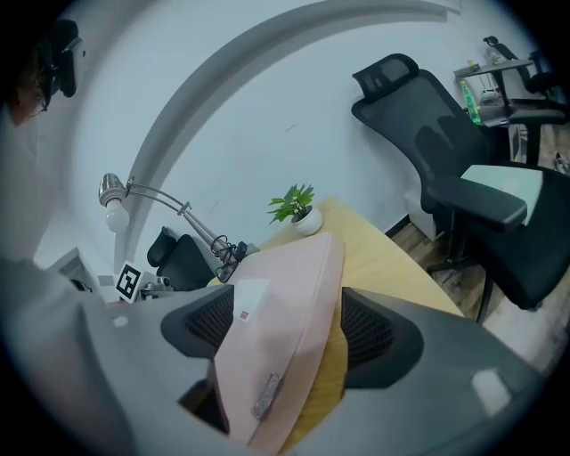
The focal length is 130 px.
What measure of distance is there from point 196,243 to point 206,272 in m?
0.217

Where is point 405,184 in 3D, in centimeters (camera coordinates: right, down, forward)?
(76.5, -24.8, 67.9)

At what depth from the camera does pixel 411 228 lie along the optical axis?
29.97 inches

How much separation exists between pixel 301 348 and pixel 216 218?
2.671 ft

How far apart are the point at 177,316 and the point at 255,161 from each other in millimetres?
701

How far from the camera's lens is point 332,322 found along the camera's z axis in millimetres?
102

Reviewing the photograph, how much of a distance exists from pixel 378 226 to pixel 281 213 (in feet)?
2.715

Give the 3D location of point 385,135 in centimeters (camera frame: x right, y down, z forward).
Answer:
(38.9, -34.6, 40.3)

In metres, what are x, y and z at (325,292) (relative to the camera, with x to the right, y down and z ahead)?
(0.035, 0.061, 0.109)

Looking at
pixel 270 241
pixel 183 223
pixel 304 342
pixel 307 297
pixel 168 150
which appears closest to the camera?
pixel 304 342

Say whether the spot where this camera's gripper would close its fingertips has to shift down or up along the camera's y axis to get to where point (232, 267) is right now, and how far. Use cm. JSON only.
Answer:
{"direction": "down", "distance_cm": 6.7}

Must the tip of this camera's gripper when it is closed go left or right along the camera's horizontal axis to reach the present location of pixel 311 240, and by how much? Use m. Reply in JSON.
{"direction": "right", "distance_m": 0.039}

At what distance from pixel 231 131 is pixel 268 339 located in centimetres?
78.1

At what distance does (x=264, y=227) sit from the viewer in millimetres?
782

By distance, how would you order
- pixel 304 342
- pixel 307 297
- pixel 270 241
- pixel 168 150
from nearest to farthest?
pixel 304 342
pixel 307 297
pixel 270 241
pixel 168 150

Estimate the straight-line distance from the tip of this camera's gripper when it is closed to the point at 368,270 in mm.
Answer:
92

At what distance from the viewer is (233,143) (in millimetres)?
597

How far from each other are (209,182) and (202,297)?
76.5 cm

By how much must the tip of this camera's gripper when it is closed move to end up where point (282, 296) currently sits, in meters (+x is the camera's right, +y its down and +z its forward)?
(0.004, 0.017, 0.013)

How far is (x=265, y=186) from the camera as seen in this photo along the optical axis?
0.689m

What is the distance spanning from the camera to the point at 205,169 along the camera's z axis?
25.29 inches

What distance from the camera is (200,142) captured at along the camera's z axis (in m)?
0.581

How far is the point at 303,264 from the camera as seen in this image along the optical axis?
141 mm

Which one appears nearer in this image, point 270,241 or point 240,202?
point 270,241

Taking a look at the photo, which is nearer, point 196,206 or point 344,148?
point 344,148

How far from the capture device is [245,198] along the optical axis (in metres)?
0.712

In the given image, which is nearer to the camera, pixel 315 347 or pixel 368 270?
pixel 315 347
